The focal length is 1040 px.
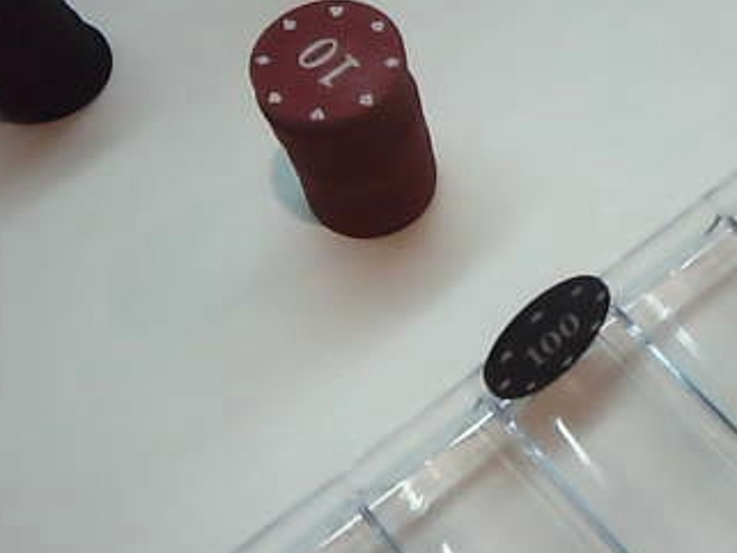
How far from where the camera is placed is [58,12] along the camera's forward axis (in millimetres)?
323

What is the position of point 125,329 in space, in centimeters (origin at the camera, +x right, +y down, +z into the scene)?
(-6.7, 1.5, 30.0)

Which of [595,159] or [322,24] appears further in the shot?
[595,159]

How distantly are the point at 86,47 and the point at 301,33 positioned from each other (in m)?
0.097

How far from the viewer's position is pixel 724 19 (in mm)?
314

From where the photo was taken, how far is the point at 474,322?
11.03 inches

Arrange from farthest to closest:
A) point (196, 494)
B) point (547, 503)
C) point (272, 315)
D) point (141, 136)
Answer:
1. point (141, 136)
2. point (272, 315)
3. point (196, 494)
4. point (547, 503)

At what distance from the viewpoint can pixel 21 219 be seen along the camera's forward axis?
32.5cm

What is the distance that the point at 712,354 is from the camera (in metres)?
0.262

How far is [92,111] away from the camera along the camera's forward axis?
1.116ft

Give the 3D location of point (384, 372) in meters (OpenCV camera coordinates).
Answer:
(0.004, 0.026, 0.278)

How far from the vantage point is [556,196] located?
29.4 cm

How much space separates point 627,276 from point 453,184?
5.9 centimetres

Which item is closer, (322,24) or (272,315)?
(322,24)

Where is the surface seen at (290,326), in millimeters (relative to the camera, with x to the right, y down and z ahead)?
(-21, 14, 290)

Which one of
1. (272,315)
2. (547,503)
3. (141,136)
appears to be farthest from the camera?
(141,136)

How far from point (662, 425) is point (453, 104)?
0.119m

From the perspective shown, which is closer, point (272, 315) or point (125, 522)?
point (125, 522)

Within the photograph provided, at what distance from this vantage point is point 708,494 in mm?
245

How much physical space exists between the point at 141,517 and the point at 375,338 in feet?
0.246

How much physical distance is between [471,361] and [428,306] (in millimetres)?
21

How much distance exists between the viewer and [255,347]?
0.950ft
